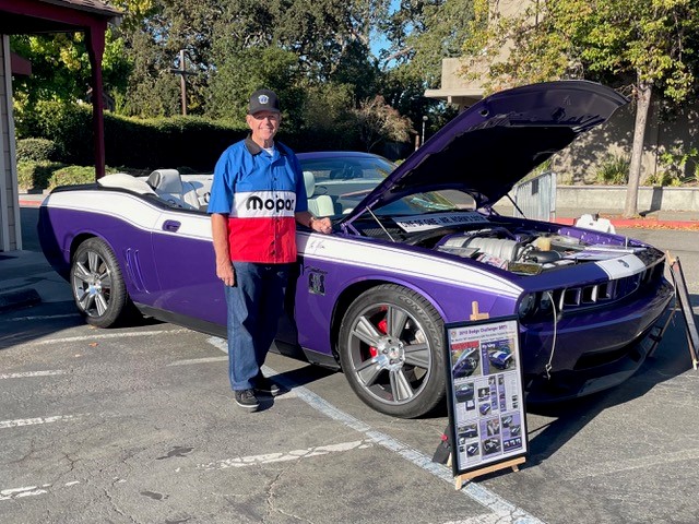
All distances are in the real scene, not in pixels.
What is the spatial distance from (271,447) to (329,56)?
160 feet

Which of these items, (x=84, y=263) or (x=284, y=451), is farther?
(x=84, y=263)

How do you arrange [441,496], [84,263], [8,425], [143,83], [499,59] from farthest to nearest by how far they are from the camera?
[143,83], [499,59], [84,263], [8,425], [441,496]

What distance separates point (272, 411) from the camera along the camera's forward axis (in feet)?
14.7

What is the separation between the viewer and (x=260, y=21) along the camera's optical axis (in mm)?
48625

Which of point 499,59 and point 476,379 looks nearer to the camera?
point 476,379

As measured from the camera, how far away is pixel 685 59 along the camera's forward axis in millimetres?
15969

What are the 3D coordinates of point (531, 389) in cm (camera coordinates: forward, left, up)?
(405, -100, -70)

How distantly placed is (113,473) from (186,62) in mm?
49558

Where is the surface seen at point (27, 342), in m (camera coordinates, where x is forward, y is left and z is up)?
(6.00, 2.61, -0.65)

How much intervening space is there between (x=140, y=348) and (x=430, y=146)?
2.86 meters

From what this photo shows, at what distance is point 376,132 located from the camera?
43750 millimetres

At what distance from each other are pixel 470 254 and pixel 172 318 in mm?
2339

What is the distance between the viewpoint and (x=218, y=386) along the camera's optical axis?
16.1 ft

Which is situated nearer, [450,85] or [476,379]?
[476,379]

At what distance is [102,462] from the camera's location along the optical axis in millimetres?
3742

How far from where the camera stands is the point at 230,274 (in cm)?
439

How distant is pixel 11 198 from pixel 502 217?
7053 millimetres

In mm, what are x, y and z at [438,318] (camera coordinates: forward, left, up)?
(3965, -477, -301)

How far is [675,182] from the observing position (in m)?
18.8

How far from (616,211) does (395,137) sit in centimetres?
2635

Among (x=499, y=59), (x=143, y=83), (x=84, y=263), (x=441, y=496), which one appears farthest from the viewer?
(x=143, y=83)

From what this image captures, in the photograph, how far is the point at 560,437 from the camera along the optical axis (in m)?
4.07
